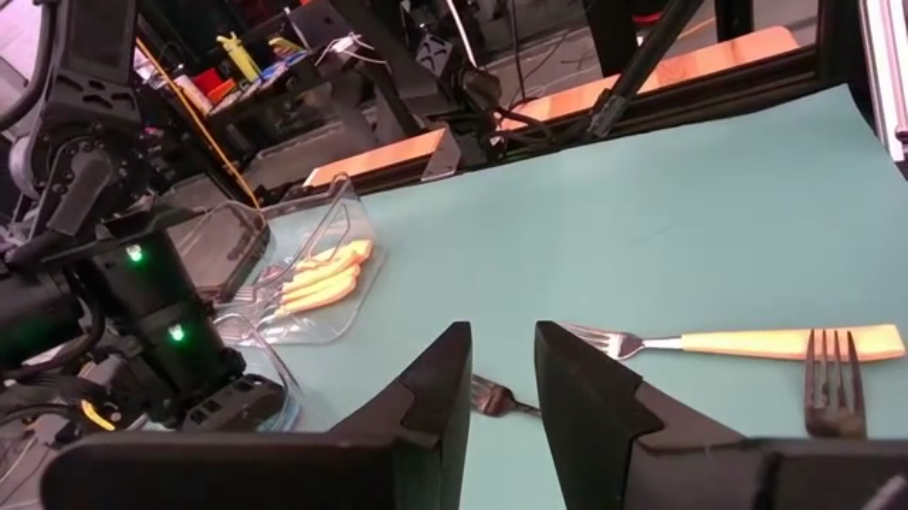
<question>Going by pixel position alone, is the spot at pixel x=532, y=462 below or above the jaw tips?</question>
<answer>The spot at pixel x=532, y=462 appears below the jaw tips in the picture.</answer>
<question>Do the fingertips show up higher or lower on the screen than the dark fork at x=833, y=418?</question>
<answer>In the picture, the fingertips appear higher than the dark fork at x=833, y=418.</answer>
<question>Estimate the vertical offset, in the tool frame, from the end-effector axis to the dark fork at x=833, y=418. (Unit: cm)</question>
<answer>It's 10.8 cm down.</answer>
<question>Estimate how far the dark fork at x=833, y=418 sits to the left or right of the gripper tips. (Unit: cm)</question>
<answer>I'd say 19.2 cm to the right.</answer>
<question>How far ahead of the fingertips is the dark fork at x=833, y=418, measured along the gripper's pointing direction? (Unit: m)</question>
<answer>About 0.105 m along the axis.</answer>
